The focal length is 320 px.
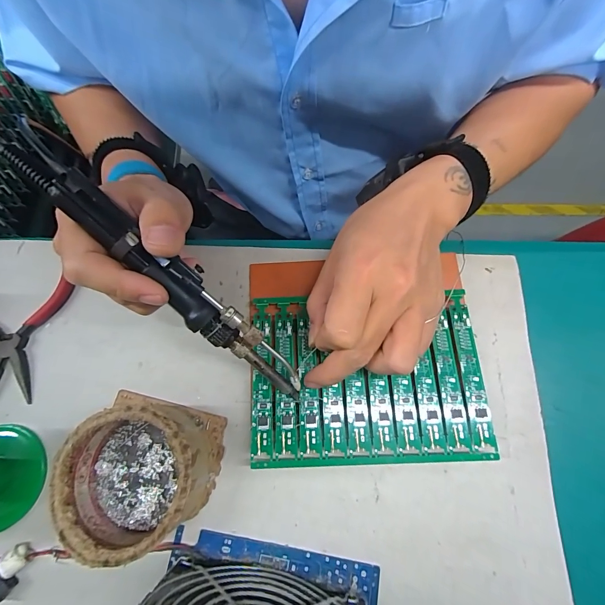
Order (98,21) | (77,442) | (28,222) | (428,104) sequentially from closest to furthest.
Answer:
(77,442)
(98,21)
(428,104)
(28,222)

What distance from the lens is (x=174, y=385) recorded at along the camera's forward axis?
25.0 cm

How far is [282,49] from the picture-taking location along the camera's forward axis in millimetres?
232

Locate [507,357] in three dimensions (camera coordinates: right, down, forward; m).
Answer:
(0.157, 0.042, 0.248)

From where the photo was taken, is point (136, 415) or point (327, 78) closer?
point (136, 415)

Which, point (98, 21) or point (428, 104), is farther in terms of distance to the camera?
point (428, 104)

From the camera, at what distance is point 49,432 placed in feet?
0.783

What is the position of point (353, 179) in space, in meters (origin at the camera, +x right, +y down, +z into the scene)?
(0.058, -0.139, 0.367)

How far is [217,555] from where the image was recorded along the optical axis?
0.705 ft

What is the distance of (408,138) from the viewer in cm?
30.7

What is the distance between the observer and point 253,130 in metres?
0.309

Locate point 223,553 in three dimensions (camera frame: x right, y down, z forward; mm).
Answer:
(-53, 167, 215)

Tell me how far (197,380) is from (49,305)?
136 mm

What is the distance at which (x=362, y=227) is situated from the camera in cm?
20.9

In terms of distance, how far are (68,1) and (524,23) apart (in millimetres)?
298

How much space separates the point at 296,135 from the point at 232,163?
0.261 ft

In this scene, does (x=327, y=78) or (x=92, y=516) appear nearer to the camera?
(x=92, y=516)

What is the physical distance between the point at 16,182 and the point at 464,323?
2.454 feet

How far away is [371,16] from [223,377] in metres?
0.266

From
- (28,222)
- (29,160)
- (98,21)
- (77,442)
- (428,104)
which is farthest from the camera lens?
(28,222)

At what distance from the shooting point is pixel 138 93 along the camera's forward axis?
0.879ft

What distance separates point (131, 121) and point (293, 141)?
0.536 ft

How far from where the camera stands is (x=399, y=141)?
1.033ft
